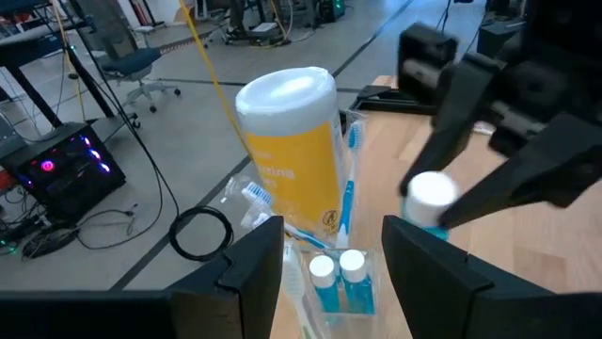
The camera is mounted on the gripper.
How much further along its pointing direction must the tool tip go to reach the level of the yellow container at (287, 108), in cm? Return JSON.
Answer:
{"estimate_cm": 19.0}
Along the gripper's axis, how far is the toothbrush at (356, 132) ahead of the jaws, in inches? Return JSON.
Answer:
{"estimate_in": 9.0}
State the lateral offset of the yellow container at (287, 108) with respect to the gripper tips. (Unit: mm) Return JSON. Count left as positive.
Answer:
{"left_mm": 26}
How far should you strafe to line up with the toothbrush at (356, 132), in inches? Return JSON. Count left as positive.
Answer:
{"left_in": -1.8}
